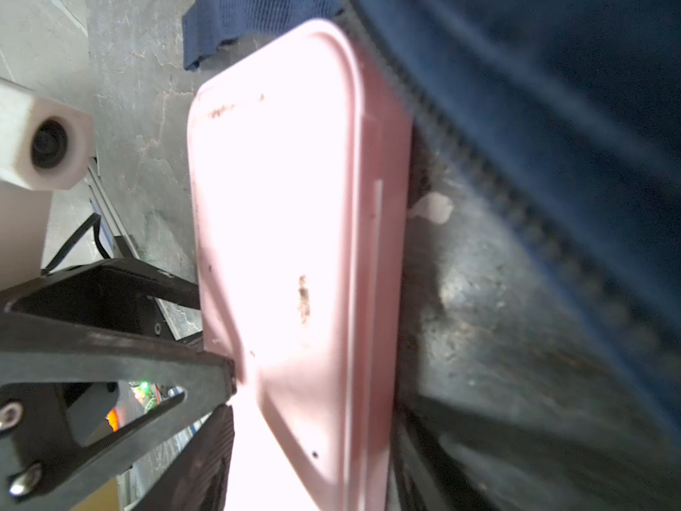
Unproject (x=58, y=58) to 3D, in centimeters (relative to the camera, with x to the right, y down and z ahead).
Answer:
(-40.3, -26.4, 37.1)

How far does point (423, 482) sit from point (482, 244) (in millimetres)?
54

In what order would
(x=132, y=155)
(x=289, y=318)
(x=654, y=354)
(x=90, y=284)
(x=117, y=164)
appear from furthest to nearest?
1. (x=117, y=164)
2. (x=132, y=155)
3. (x=90, y=284)
4. (x=289, y=318)
5. (x=654, y=354)

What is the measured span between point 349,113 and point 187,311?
0.215m

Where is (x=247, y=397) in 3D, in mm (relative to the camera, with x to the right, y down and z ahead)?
(-36, 51, 107)

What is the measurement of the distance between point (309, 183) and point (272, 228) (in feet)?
0.064

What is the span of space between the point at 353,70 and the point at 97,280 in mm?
152

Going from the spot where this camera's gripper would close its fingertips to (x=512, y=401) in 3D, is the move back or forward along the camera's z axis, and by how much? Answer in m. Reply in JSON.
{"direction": "back", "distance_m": 0.019}

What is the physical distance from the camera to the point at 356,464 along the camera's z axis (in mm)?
80

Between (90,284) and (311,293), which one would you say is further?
(90,284)

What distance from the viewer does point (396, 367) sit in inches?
3.77

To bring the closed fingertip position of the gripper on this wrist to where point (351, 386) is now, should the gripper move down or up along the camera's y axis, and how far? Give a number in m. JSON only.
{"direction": "up", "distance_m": 0.019}

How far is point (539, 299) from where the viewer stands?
0.224 ft

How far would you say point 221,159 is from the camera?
3.81 inches

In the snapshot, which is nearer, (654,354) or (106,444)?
(654,354)

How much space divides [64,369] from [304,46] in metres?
0.111

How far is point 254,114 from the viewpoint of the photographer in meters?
0.082

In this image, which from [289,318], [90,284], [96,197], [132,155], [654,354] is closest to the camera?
[654,354]

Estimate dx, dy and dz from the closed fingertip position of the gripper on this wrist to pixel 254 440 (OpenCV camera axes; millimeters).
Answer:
(-23, 16, 13)

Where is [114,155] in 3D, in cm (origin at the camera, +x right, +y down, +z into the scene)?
(-27.2, -11.3, 31.9)

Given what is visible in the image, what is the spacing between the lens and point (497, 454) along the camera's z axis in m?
0.081

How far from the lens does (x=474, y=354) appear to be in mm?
79

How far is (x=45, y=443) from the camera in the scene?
0.292 feet

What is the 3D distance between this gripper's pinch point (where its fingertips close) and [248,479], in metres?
0.052

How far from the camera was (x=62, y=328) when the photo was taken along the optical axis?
8.6cm

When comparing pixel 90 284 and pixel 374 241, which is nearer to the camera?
pixel 374 241

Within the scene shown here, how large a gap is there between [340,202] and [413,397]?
6.4 cm
